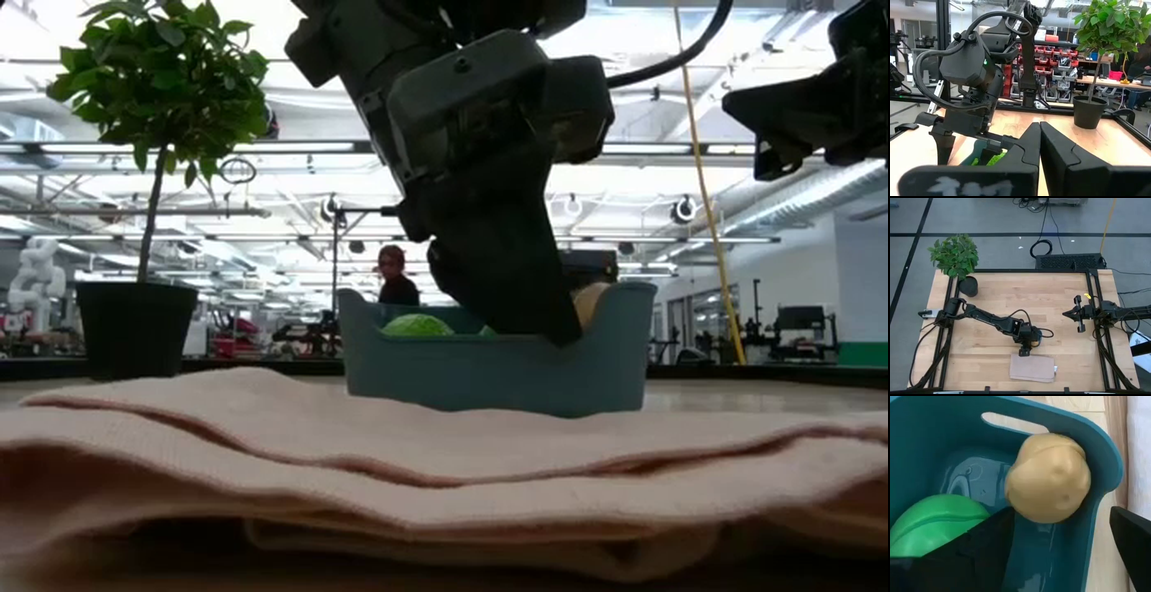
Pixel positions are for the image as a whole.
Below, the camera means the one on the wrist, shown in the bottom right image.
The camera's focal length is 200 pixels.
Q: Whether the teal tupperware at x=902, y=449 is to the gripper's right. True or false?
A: False
